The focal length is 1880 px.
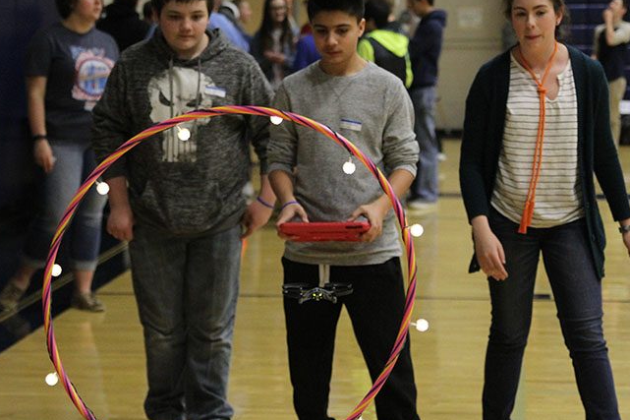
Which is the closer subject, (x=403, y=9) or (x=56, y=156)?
(x=56, y=156)

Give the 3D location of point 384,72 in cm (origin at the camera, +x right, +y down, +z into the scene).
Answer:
(22, -44, 599)

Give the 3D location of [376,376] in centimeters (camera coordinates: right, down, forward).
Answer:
(19, 52, 591)

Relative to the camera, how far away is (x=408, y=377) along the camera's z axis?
6041 mm

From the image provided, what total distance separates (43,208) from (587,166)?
462 cm

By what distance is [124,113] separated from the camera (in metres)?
6.43

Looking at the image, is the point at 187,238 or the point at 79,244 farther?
the point at 79,244

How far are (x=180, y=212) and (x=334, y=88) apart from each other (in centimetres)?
77

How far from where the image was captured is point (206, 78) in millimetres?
6311

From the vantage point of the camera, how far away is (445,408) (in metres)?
7.69

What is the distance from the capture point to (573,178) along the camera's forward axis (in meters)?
6.03

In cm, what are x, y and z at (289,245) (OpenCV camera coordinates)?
(-8, 11, 603)

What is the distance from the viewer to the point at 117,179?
6389 mm

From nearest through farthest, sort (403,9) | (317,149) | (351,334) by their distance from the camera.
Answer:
(317,149) → (351,334) → (403,9)

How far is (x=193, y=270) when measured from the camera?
6.51 m

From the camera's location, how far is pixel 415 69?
15.4 metres

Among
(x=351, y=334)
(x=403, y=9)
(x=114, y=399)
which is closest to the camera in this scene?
(x=114, y=399)

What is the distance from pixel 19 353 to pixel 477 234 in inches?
139

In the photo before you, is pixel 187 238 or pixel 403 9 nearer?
pixel 187 238

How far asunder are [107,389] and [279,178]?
2462 millimetres

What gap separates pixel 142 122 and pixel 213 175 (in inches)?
12.0

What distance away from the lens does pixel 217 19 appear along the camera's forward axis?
43.2 ft

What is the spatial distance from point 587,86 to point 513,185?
40 centimetres
